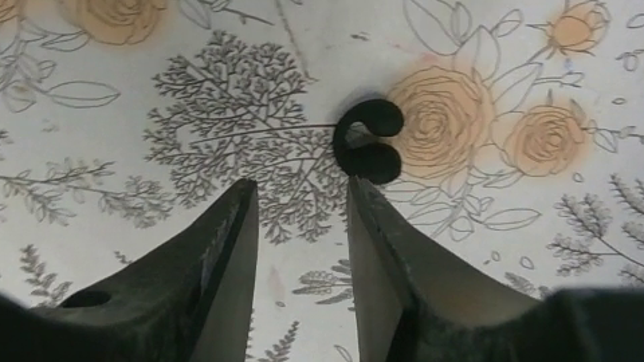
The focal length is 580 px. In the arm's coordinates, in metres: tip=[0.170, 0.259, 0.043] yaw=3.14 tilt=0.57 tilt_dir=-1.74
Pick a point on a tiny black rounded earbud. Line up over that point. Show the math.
Tiny black rounded earbud: at (368, 161)
Spot straight below the gripper: (289, 140)
Error right in the picture ≈ 0.024 m
Error up in the picture ≈ -0.006 m
Picture right, in the arm's axes = (cos(yaw), sin(yaw)) = (cos(3.14), sin(3.14)) = (-1.000, 0.002)
Picture up, in the arm's axes = (-sin(yaw), cos(yaw)) = (-0.002, -1.000)
Move = error right * picture right + error up * picture up = 0.024 * (-1.000, 0.002) + (-0.006) * (-0.002, -1.000) = (-0.024, 0.006) m
New position = tip + move = (0.170, 0.259) + (-0.024, 0.006) = (0.146, 0.265) m
Distance to move = sqrt((-0.024)^2 + 0.006^2) = 0.025 m
Lined up already (within 0.02 m)? 0.025 >= 0.02, so no
